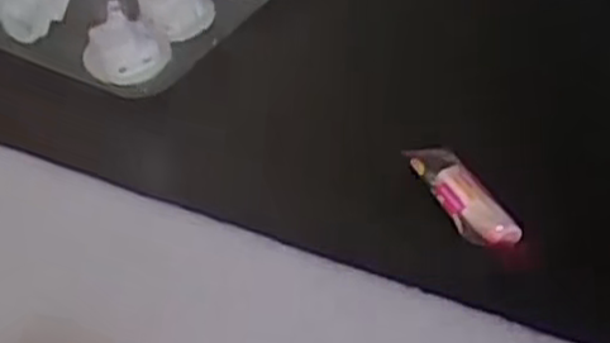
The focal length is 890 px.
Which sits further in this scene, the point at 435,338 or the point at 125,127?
the point at 125,127

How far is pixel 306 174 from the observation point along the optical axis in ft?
1.313

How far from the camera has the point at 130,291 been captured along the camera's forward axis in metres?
0.280

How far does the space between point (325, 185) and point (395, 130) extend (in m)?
0.050

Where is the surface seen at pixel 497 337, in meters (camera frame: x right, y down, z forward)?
(0.057, 0.049, 0.266)

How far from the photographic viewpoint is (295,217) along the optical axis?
1.366 feet

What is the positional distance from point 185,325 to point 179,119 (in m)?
0.140

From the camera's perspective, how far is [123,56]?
36.2 cm

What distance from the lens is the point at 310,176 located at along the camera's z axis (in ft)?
1.316

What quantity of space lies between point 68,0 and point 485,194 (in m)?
0.203

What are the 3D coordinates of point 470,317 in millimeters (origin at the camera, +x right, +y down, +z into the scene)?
(50, 44, 270)

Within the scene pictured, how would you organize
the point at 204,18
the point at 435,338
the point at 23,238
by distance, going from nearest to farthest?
the point at 435,338 → the point at 23,238 → the point at 204,18

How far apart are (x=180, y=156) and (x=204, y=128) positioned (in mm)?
23

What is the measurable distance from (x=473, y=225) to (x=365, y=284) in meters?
0.047

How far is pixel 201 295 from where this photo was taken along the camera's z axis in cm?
27.9

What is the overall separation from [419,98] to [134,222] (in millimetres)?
120

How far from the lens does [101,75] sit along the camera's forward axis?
1.213ft

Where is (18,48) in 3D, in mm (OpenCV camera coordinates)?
(-123, -53, 378)

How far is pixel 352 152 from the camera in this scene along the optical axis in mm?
391

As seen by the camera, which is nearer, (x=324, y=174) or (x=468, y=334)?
(x=468, y=334)

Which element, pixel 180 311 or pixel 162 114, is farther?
pixel 162 114

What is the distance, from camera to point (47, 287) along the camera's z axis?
27.8cm

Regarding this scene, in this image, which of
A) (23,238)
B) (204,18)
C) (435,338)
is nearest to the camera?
(435,338)
